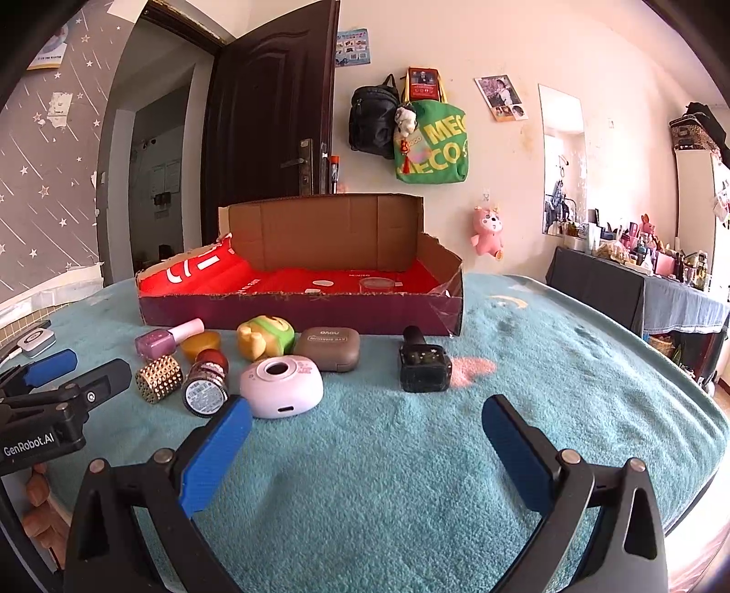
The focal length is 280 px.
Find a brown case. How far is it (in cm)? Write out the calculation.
Location: (333, 349)
Endpoints: (294, 348), (359, 350)
Size in pixels = √((359 - 294)² + (350 - 348)²) = 65 px
True size ≈ 4.7 cm
Depth = focal length × true size / size in pixels = 280 × 4.7 / 65 = 20.2 cm
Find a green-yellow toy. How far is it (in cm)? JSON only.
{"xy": [264, 336], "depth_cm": 19.4}
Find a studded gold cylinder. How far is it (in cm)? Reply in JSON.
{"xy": [160, 377], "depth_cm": 14.7}
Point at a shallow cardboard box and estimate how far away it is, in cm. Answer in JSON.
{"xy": [348, 231], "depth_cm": 46.8}
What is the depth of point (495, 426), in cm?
9.1
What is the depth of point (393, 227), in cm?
46.1
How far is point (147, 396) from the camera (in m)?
0.14
